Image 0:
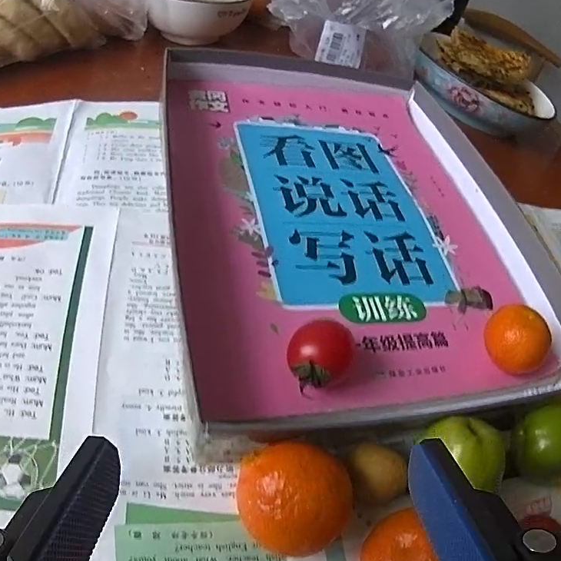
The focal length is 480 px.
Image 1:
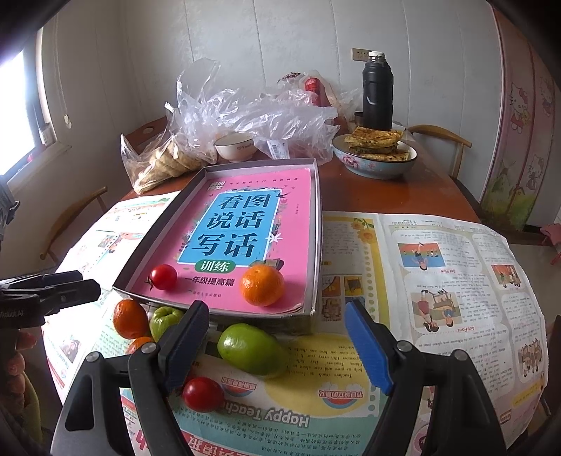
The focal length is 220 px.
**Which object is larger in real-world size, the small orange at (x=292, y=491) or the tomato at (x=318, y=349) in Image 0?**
The small orange

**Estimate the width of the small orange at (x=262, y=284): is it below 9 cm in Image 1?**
Yes

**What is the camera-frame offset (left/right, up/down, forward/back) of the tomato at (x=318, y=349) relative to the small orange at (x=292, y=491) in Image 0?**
1.2 cm right; 4.5 cm up; 3.9 cm forward

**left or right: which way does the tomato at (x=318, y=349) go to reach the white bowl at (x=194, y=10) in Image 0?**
Left

